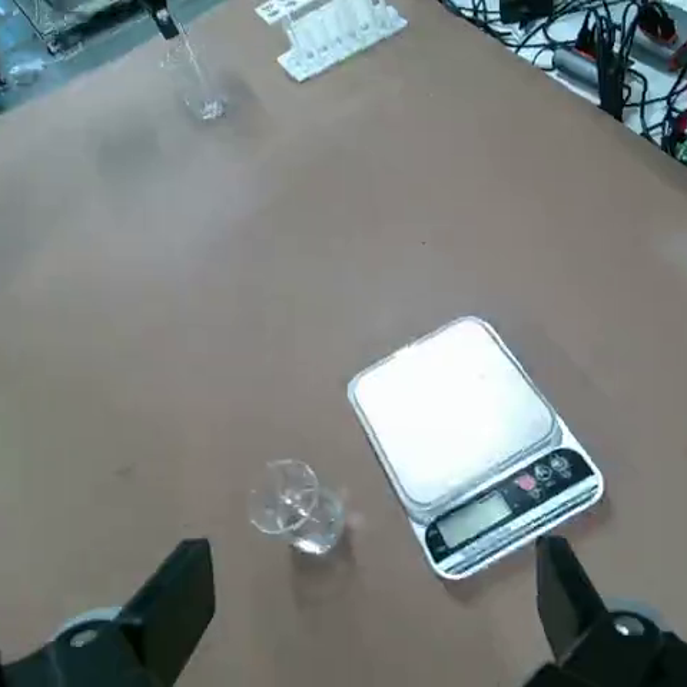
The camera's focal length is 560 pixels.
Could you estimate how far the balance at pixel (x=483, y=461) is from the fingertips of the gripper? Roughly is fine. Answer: approximately 12 inches
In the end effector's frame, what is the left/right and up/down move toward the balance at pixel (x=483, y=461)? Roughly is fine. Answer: 3 inches right; 3 inches down
